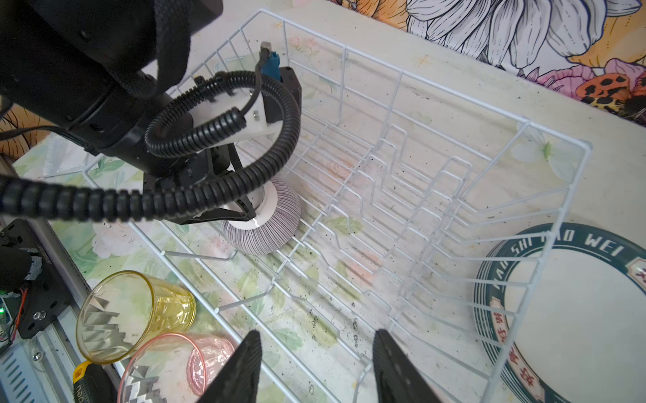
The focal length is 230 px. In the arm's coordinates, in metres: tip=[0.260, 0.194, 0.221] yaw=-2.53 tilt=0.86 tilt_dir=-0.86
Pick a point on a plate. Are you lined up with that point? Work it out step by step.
Plate: at (576, 314)
Going straight down, the gripper lands at: (333, 322)
Error right in the picture ≈ 0.271 m
Error up in the picture ≈ 0.009 m
Picture right, in the arm's axes = (cos(yaw), sin(yaw)) = (cos(-2.53), sin(-2.53)) = (-0.819, -0.574)
Picture up, in the arm's axes = (-sin(yaw), cos(yaw)) = (0.574, -0.819)
Move = error right * picture right + error up * picture up = 0.271 * (-0.819, -0.574) + 0.009 * (0.574, -0.819) = (-0.217, -0.163) m
Target = tip + move = (0.260, 0.194) + (-0.217, -0.163) = (0.043, 0.031) m
Distance to move = sqrt((-0.217)^2 + (-0.163)^2) = 0.271 m
Lined up (within 0.02 m)? 0.271 >= 0.02, so no
